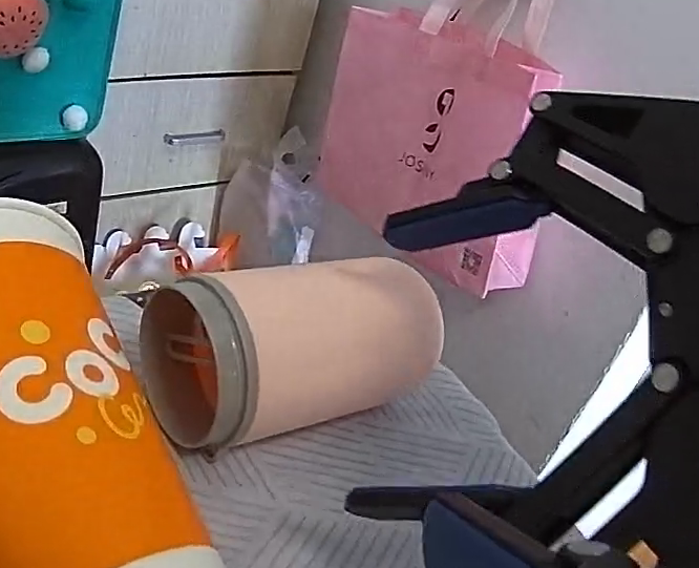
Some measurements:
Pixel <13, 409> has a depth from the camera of 0.180 metres.
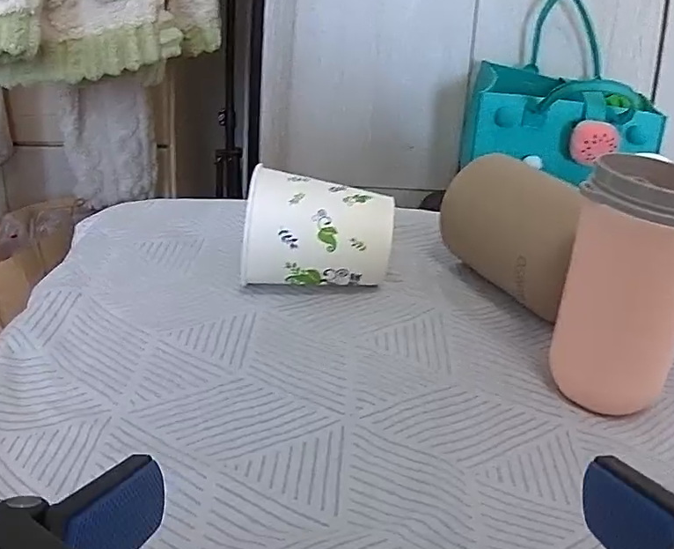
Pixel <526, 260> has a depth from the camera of 0.345 metres.
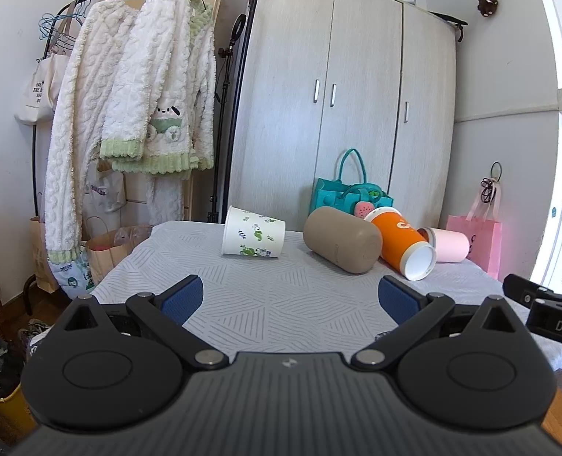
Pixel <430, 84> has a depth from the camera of 1.028 metres.
